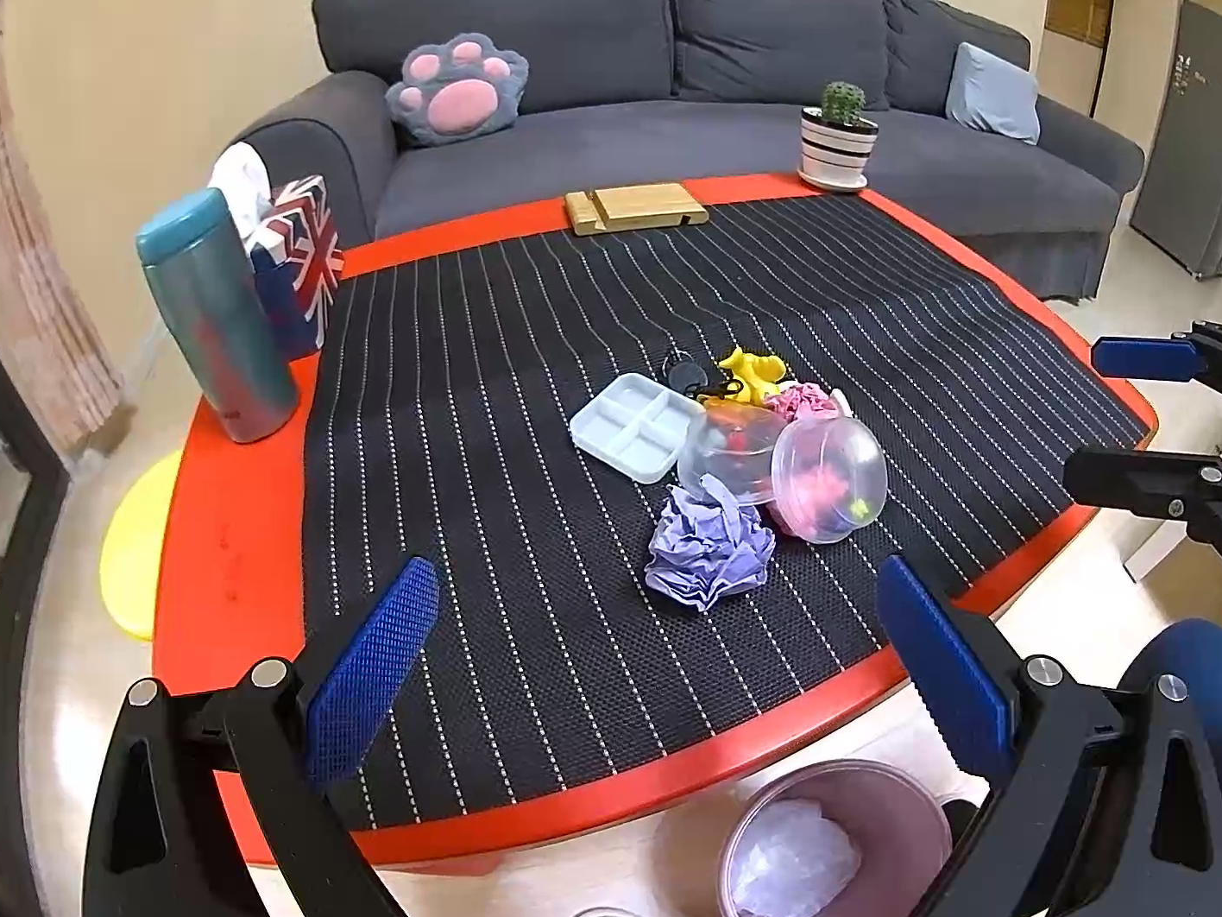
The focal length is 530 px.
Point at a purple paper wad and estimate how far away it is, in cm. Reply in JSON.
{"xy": [710, 546], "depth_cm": 20.6}
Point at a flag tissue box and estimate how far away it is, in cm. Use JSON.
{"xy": [293, 246], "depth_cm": 30.2}
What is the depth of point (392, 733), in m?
0.166
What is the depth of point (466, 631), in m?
0.204
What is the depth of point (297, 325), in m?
0.319
